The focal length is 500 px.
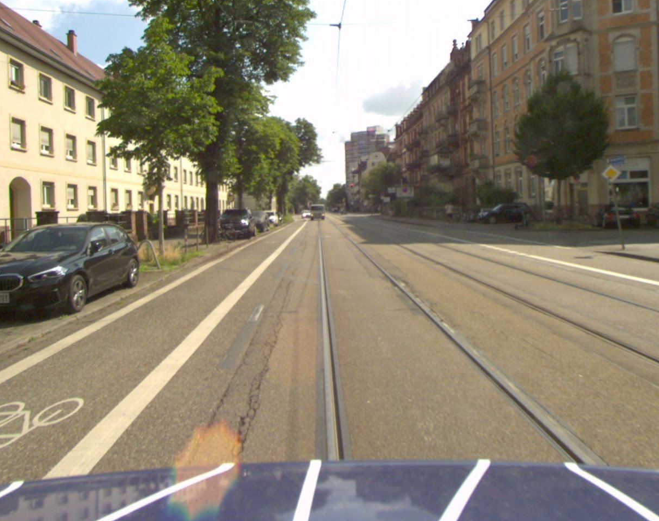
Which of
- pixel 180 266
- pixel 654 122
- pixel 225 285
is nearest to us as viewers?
pixel 225 285

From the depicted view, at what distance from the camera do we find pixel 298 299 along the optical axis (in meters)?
9.31

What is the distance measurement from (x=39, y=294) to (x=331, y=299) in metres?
4.77

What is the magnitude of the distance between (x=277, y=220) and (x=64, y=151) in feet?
74.9

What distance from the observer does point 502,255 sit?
1555cm

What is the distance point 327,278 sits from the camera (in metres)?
11.9

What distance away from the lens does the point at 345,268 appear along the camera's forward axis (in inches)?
534

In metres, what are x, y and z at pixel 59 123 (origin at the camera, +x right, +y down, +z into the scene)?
(-15.66, -7.98, 27.81)

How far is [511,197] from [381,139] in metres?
18.2

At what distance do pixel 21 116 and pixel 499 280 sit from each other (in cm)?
2459

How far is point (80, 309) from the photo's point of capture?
27.3 feet

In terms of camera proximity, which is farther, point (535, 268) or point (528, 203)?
point (528, 203)

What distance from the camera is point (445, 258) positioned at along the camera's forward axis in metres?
15.3

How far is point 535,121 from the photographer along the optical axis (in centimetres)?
2868

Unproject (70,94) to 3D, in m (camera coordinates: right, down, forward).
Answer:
(-16.02, -10.21, 29.41)

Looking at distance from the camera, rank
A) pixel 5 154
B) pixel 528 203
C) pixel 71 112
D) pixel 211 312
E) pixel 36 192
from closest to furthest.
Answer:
pixel 211 312 < pixel 5 154 < pixel 36 192 < pixel 71 112 < pixel 528 203

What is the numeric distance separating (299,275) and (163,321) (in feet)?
16.0

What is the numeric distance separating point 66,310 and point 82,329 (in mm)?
397

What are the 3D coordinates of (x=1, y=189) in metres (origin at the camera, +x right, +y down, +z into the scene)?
(-15.45, -3.37, 22.76)

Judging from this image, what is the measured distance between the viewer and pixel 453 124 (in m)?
61.1

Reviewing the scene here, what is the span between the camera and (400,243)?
21410mm

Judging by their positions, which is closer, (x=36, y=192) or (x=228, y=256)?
(x=228, y=256)

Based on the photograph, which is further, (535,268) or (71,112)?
(71,112)
